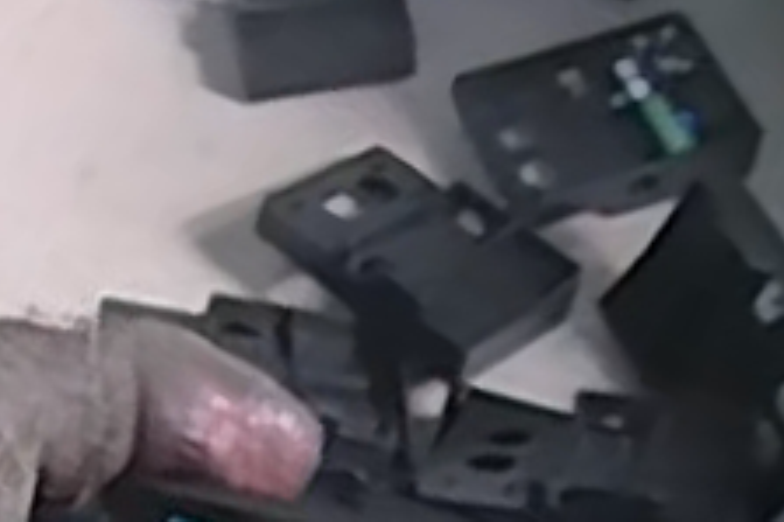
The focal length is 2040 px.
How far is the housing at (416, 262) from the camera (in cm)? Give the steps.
Edge pixels: (296, 180), (550, 331)
Real size ≈ 13.5 cm
Apparent size = √((550 − 296)² + (331 − 180)²) = 295 px
Depth = focal length × real size ÷ apparent size = 2040 × 13.5 ÷ 295 = 93.4 cm
